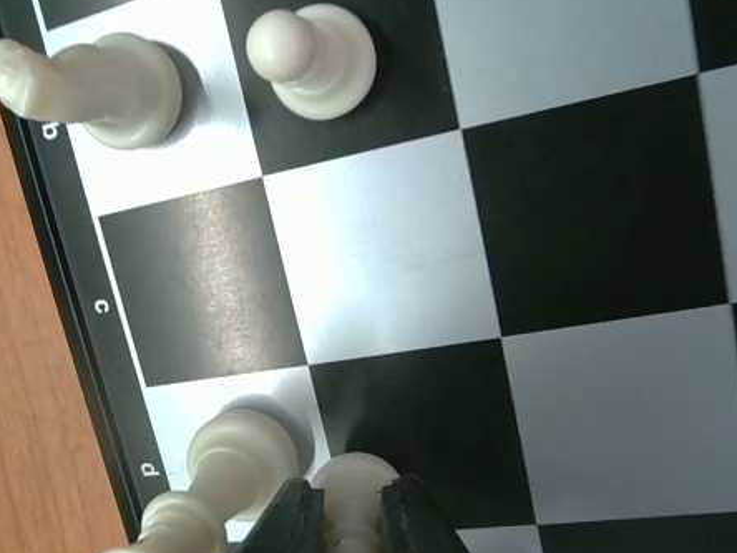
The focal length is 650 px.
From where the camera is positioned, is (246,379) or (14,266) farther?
(14,266)

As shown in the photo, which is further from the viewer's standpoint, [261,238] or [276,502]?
[261,238]

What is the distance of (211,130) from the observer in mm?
103

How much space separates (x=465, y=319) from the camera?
100 millimetres

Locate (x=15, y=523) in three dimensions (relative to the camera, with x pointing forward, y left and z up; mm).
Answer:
(153, 85, -60)

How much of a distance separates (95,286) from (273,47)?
6.1cm

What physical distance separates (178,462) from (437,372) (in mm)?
52

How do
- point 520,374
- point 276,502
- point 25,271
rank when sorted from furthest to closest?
point 25,271 → point 520,374 → point 276,502

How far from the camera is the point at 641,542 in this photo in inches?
3.99

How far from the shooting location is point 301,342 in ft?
0.352

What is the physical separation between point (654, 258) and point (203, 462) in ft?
0.244

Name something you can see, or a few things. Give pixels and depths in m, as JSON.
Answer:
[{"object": "white knight", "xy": [87, 85], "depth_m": 0.084}, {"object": "white queen", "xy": [191, 527], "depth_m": 0.085}, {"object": "white pawn", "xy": [356, 484], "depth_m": 0.098}]

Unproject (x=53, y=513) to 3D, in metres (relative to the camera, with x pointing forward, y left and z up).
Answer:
(0.149, 0.074, -0.056)

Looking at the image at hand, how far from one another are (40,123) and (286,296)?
0.173 feet

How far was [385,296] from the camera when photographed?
0.102 meters

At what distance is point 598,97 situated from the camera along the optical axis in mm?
90

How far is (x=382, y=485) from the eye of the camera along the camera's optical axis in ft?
0.325

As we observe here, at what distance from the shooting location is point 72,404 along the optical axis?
141 mm
